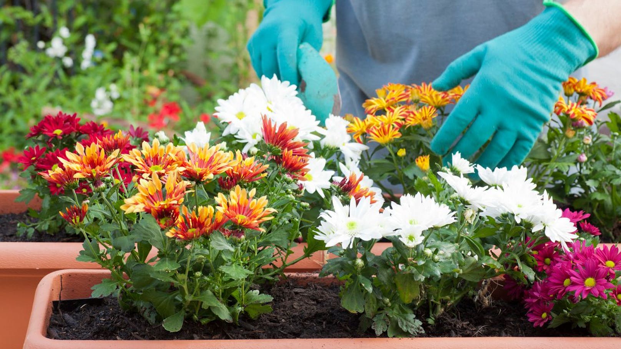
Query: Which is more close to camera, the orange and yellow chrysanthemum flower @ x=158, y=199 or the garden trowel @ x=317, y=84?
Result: The orange and yellow chrysanthemum flower.
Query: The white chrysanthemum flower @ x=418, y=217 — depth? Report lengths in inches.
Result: 37.2 inches.
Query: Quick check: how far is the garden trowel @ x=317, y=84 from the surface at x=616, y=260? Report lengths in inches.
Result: 20.5 inches.
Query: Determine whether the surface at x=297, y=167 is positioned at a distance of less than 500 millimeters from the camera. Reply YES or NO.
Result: NO.
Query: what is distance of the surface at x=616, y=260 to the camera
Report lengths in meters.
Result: 1.002 meters.
